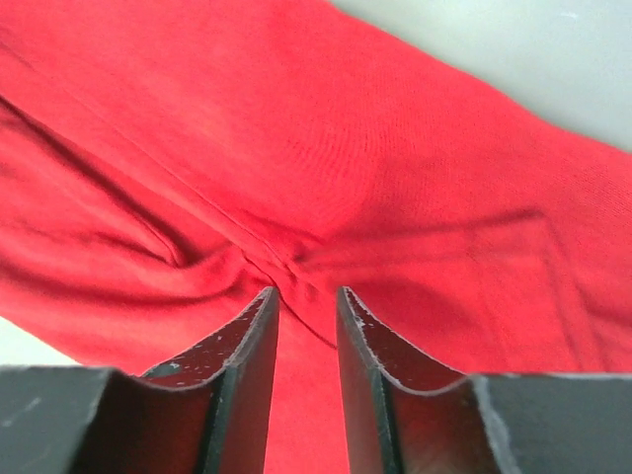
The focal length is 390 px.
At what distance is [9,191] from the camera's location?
8.57 inches

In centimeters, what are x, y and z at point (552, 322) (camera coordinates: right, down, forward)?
(10.2, 3.5, 16.6)

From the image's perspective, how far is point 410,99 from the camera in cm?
16.9

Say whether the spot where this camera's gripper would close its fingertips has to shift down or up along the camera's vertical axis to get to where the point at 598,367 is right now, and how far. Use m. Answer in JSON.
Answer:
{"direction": "down", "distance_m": 0.034}

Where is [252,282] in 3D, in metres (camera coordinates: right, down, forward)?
(-0.032, 0.021, 0.192)

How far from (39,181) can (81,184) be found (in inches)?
1.17

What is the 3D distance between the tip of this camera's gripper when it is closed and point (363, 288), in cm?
4.0

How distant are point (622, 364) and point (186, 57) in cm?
24.4

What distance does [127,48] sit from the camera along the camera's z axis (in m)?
0.195

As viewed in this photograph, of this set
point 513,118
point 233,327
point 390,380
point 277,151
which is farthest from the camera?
point 277,151

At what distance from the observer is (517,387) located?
3.4 cm

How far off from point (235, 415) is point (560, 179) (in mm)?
158

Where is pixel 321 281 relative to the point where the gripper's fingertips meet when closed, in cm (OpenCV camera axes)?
(0.6, -0.1, 3.3)

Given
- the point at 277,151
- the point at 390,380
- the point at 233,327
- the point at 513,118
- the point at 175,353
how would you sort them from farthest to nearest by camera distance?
the point at 175,353 > the point at 277,151 > the point at 513,118 > the point at 233,327 > the point at 390,380

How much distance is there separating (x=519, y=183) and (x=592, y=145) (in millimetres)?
30

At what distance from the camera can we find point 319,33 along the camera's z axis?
0.174 metres

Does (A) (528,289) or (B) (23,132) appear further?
(B) (23,132)

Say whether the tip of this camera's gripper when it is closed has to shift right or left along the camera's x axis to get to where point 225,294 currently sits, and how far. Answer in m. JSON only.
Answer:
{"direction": "left", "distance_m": 0.042}

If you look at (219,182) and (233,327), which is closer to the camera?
(233,327)

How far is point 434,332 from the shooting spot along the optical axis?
17.4 centimetres

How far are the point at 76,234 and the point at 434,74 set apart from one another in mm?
202

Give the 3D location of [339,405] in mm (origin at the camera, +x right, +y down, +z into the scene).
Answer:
(12, 82, 192)

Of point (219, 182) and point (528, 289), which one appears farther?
point (219, 182)

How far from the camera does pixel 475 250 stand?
0.169m

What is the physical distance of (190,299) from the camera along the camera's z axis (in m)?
0.199

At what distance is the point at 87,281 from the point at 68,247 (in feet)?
0.071

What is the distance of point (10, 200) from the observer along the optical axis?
219mm
